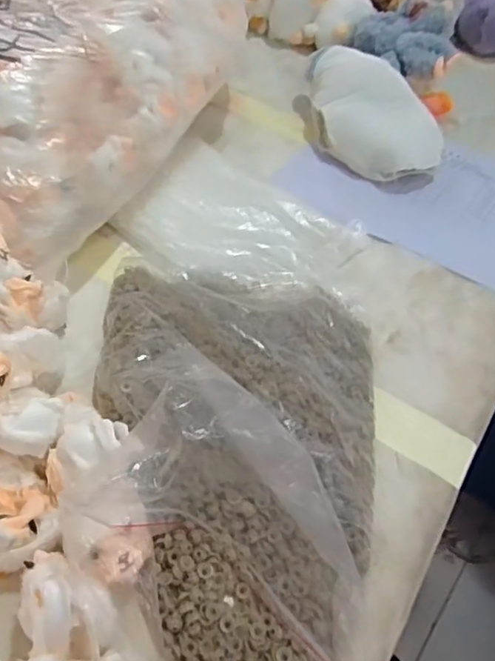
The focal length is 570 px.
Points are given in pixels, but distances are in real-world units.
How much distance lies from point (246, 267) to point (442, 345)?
17.8 centimetres

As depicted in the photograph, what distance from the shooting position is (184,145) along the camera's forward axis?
61.2 centimetres

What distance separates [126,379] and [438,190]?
41.6 cm

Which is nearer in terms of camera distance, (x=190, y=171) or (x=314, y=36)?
(x=190, y=171)

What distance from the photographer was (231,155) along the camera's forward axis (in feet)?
2.053

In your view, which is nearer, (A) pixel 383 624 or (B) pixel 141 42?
(A) pixel 383 624

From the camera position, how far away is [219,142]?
2.121 ft

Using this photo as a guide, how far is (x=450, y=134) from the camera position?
27.94 inches

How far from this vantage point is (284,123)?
0.687 metres

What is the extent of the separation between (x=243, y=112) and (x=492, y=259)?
32.6 cm

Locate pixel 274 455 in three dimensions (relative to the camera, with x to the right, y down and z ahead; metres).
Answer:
(0.016, 0.076, 0.349)

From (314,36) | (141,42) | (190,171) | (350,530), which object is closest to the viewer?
(350,530)

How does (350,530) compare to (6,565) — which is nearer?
(6,565)

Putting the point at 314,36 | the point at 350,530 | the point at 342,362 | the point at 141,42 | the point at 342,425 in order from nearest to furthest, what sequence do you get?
the point at 350,530
the point at 342,425
the point at 342,362
the point at 141,42
the point at 314,36

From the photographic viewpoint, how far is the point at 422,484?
1.325 feet

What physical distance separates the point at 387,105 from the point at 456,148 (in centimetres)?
9.7

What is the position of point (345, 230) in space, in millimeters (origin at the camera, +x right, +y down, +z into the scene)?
(92, -94, 558)

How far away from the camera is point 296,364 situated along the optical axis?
0.428 m

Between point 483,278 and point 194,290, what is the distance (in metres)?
0.280

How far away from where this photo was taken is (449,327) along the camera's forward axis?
506mm

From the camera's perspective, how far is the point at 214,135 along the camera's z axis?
0.654 meters

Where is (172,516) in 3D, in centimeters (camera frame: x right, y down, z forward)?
(-4.7, 11.7, 35.6)

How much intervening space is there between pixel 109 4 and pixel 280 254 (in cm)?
28.0
